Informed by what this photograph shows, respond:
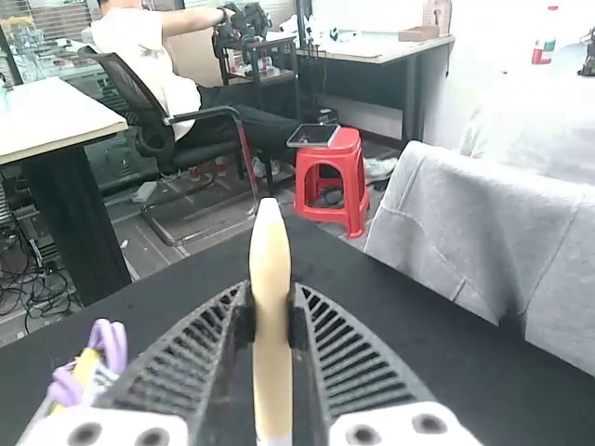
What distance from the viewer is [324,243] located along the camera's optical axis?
65.9cm

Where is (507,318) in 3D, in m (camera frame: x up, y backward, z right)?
(-0.118, -0.495, 0.251)

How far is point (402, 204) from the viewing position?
1.812 feet

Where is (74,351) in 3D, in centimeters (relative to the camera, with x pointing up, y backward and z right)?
(-17.0, -53.6, -27.6)

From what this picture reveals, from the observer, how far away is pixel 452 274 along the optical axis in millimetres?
525

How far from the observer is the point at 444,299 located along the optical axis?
21.15 inches

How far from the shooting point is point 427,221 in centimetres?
53.0

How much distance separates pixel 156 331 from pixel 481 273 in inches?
16.11

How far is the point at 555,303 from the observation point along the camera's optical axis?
1.467 ft

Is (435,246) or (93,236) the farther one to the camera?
(93,236)

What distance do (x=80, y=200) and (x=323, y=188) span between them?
109.1cm

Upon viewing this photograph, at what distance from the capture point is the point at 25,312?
1.68m

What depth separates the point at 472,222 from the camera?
490 mm

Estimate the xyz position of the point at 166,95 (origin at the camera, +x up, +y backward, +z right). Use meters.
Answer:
(0.490, -1.691, -0.503)

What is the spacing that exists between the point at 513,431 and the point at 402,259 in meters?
0.24

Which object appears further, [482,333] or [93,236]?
[93,236]

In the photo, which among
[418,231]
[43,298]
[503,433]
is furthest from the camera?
[43,298]

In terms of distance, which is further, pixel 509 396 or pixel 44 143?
pixel 44 143

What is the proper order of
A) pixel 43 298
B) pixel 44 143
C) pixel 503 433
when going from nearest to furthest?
pixel 503 433
pixel 44 143
pixel 43 298

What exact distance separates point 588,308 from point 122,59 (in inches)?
63.94

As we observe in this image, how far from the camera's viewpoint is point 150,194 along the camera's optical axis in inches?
96.47

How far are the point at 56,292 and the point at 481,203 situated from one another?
177.6 cm
